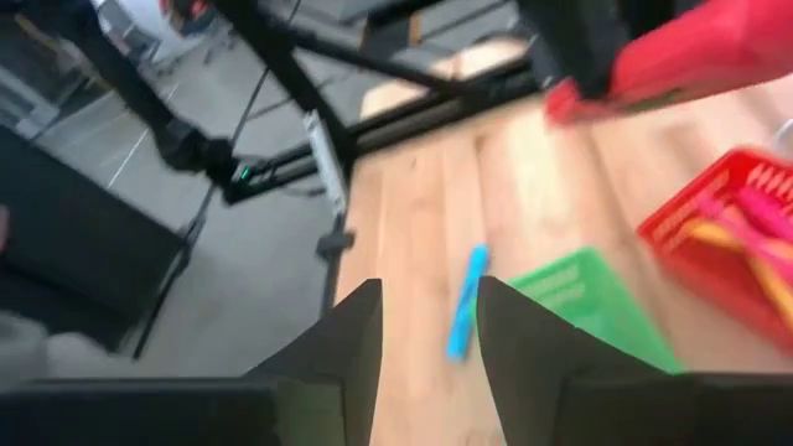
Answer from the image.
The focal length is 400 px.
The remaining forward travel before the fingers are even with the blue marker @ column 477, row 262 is 28.9 centimeters.
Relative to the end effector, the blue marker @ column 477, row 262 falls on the right.
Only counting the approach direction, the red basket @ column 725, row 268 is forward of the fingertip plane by 19.2 centimeters.
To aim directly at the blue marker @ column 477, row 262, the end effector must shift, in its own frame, down.
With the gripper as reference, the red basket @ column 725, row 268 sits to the right.
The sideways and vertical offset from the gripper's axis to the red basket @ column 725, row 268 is 25.8 centimeters right and 8.8 centimeters down.
